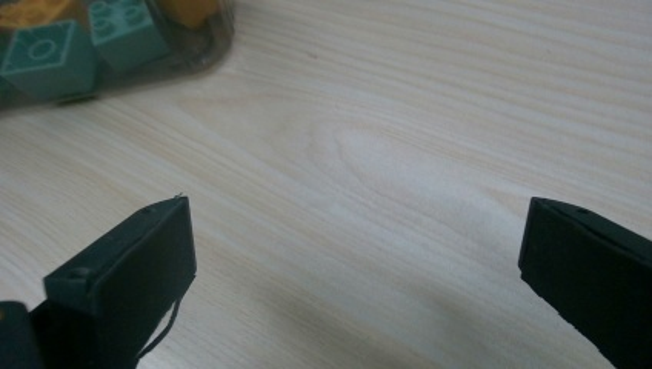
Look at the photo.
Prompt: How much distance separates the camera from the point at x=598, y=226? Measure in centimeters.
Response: 6.8 centimetres, roughly.

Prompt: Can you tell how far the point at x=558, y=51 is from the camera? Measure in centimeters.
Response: Looks like 17.0 centimetres.

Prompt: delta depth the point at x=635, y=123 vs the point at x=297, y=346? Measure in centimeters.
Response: The point at x=635, y=123 is farther by 2.9 centimetres.

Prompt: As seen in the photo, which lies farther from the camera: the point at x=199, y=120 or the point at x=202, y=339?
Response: The point at x=199, y=120 lies farther out.

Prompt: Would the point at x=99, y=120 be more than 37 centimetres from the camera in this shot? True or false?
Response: False

